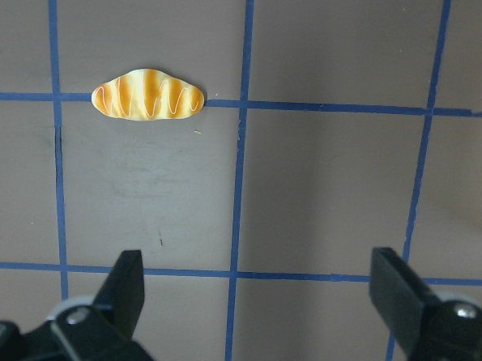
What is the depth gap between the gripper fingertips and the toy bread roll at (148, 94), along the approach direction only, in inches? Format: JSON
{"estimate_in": 11.7}
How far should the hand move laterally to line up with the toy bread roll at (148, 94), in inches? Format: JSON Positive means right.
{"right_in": -4.4}
